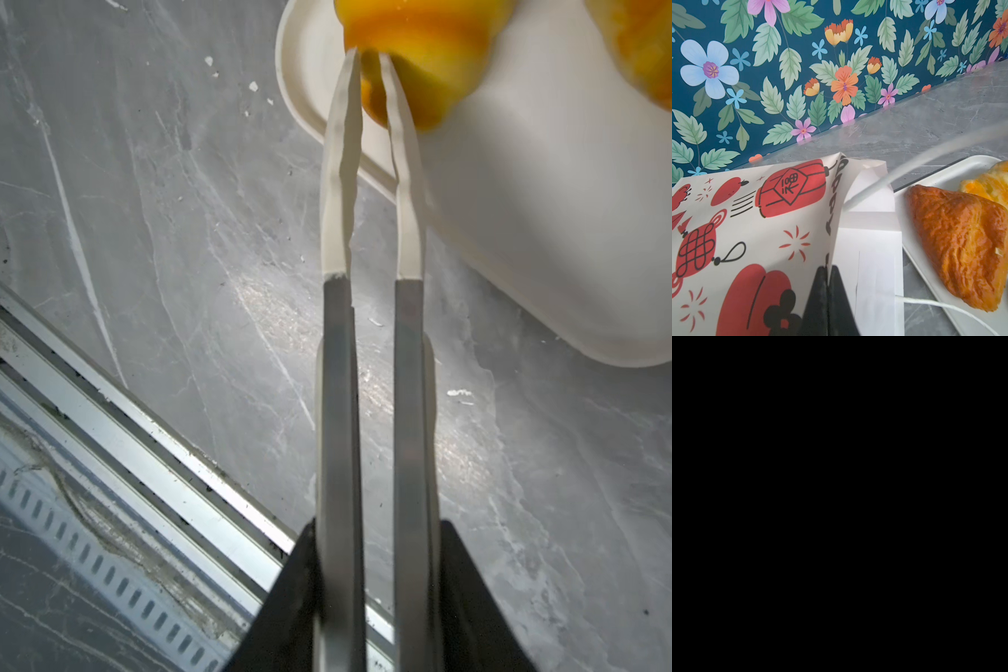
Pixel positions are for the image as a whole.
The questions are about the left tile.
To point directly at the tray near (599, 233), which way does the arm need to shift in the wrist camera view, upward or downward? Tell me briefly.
Up in the wrist-cam view.
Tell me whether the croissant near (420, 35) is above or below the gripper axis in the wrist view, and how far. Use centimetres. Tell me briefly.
Just 11.4 cm up.
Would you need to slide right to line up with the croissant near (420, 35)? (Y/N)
Y
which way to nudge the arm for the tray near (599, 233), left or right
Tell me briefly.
Right, that's it.
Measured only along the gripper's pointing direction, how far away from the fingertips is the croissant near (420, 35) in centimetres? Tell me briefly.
Approx. 9.9 cm.
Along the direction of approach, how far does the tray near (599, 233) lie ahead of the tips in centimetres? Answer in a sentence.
I'd say 10.1 cm.
